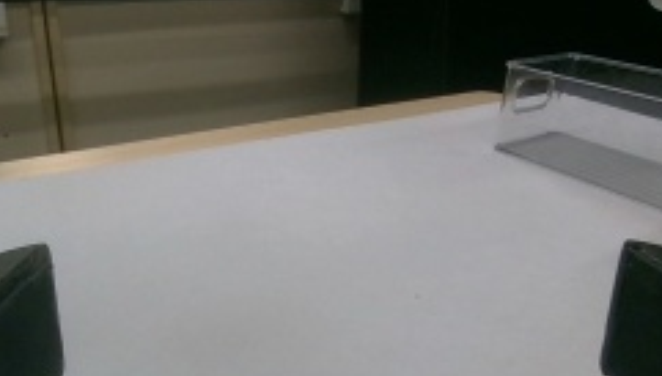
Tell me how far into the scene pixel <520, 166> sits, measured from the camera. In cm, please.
It's about 49.3 cm away.
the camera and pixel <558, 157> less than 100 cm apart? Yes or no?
yes
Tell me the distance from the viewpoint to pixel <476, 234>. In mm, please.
Somewhere near 378 mm.
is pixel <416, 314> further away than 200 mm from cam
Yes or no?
yes
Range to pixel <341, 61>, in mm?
Looks like 1981 mm.
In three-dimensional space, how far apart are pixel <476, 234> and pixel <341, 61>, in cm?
~166.3 cm
